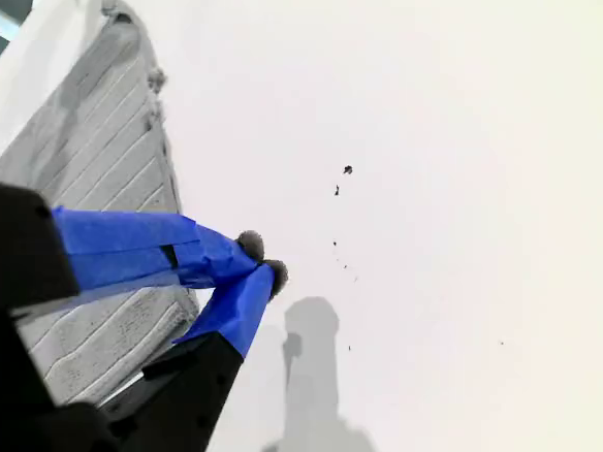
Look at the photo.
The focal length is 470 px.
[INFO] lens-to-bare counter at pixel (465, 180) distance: 13.7 centimeters.
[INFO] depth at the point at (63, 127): 36.7 centimeters.
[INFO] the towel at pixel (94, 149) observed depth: 30.9 centimeters.
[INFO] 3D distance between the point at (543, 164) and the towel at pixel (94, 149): 27.5 centimeters.
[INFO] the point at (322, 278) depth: 15.7 centimeters.
